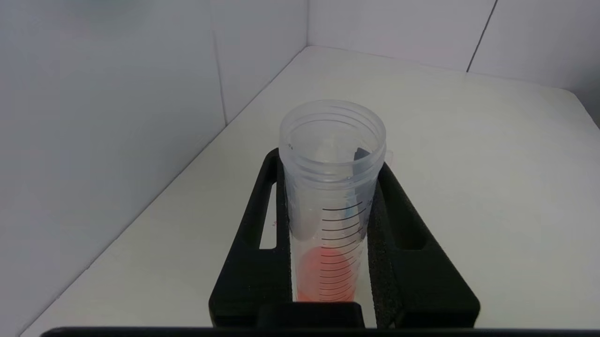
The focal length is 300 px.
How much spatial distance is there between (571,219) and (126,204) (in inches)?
21.15

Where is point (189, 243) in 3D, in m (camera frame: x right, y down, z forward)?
(-0.119, 0.086, 0.334)

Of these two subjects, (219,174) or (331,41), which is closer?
(219,174)

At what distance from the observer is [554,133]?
51.5 cm

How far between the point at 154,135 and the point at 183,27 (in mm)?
131

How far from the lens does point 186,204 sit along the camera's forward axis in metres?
0.375

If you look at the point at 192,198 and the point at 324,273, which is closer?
the point at 324,273

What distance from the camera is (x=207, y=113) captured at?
445 mm

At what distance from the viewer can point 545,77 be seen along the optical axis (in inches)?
25.13

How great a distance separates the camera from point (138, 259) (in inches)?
12.51

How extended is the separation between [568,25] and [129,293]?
83.5 cm

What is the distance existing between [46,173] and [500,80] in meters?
0.803

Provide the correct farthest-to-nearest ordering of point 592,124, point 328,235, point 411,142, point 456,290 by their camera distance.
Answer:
point 592,124 > point 411,142 > point 328,235 > point 456,290

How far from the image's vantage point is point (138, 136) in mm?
332

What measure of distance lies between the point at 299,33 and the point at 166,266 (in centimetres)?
60.0

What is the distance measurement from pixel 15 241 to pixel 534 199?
1.846 feet

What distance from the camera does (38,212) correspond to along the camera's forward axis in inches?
9.83

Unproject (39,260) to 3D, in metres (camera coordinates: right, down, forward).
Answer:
(-0.225, 0.083, 0.261)

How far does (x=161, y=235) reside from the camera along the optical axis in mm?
340

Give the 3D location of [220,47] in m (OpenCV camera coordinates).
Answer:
(-0.109, -0.170, 0.431)

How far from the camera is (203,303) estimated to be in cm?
28.7

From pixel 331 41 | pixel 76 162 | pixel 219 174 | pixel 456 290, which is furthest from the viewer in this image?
pixel 331 41

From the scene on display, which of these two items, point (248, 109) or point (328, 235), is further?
point (248, 109)
